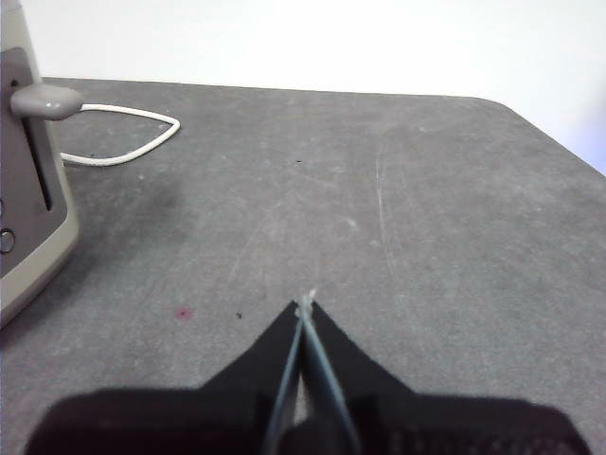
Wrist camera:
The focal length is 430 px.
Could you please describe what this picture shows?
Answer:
A dark gripper at the bottom edge points out over a mostly bare, worn grey tabletop, with part of a beige and grey appliance that looks like a toaster at the left edge and a white cord behind it.
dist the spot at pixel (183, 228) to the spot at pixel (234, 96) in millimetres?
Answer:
About 373 mm.
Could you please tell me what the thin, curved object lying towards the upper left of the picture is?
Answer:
A white cable
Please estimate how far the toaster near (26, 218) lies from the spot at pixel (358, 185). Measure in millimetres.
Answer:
About 302 mm.
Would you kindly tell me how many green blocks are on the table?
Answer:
There are no green blocks on the table.
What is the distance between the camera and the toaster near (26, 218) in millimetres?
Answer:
About 249 mm.
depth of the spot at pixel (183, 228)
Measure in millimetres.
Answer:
About 364 mm.
